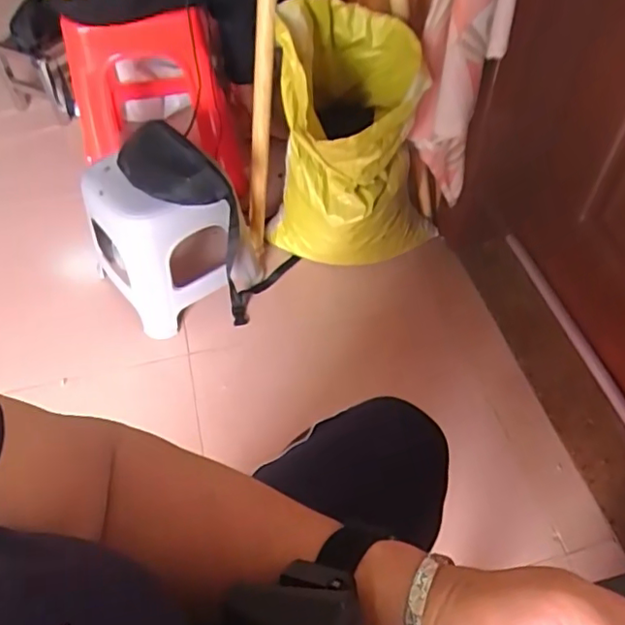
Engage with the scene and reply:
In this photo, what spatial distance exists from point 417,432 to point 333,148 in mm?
651

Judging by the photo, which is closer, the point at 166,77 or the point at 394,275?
the point at 394,275

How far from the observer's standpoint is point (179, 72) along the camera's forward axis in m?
1.600

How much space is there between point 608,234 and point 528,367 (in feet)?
1.104

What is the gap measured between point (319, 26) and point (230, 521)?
0.992 m

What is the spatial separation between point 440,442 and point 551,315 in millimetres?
856

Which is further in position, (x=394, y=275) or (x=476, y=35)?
(x=394, y=275)

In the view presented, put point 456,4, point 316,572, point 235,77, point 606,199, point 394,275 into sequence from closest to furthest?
point 316,572 < point 456,4 < point 606,199 < point 394,275 < point 235,77

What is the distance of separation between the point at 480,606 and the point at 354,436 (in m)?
0.352

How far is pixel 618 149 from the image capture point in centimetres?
103.7

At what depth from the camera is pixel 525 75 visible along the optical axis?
108.1 centimetres

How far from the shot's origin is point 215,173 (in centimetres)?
111.1

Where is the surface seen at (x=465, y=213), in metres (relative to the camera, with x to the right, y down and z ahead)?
(0.374, -0.241, 1.405)

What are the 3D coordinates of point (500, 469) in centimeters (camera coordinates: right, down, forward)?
(38.1, 31.8, 114.9)

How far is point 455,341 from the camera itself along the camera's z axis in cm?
120.8

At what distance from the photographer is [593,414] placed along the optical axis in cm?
122.2

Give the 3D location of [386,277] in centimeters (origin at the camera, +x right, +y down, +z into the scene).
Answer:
(18.2, -8.5, 141.8)

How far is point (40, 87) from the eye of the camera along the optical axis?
1.738 m

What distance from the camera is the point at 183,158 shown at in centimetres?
112.3

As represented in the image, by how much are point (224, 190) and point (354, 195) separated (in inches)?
10.94

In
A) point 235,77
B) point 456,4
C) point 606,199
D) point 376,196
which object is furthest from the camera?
point 235,77

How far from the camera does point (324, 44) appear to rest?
3.685 ft

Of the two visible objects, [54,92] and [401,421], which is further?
[54,92]
